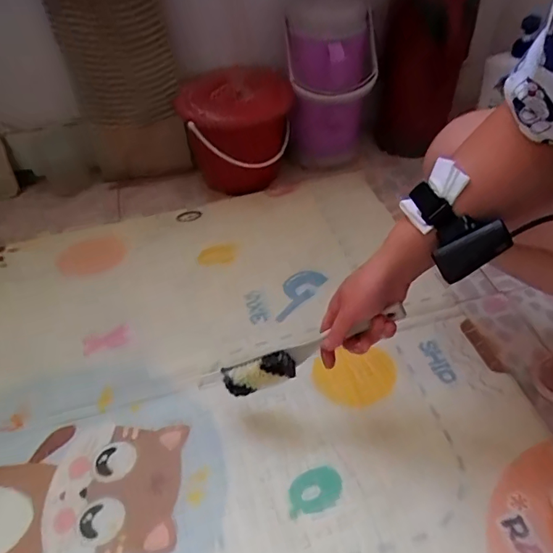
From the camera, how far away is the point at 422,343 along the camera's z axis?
688 mm

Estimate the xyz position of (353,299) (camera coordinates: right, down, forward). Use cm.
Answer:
(8.4, 2.5, 50.5)

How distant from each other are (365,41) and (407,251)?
20.61 inches

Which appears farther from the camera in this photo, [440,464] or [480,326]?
[480,326]

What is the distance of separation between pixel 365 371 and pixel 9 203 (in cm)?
84.7

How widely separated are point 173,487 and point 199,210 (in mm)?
548

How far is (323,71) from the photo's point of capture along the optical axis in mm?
868

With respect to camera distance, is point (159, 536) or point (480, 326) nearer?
point (159, 536)

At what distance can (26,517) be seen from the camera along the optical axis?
1.796ft

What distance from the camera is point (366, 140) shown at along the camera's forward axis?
3.306 feet

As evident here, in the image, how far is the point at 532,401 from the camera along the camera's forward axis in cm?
62.7

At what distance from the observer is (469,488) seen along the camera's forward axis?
1.792ft

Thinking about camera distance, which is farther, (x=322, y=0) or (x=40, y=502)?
(x=322, y=0)

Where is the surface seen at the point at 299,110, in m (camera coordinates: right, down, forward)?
(0.047, -0.348, 0.970)

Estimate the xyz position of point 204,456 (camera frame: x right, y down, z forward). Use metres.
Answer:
(-0.090, 0.226, 0.583)

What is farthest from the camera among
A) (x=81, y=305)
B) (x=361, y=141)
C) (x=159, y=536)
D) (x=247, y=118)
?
(x=361, y=141)

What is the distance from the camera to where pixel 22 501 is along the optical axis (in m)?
0.559

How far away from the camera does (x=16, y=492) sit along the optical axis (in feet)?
1.862

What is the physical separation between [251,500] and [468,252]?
370mm

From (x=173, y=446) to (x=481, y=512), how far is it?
0.374 metres

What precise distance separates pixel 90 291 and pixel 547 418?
738 mm

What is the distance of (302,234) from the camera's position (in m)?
0.913

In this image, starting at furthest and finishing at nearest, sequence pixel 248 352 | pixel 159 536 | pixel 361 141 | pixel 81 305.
pixel 361 141 → pixel 81 305 → pixel 248 352 → pixel 159 536
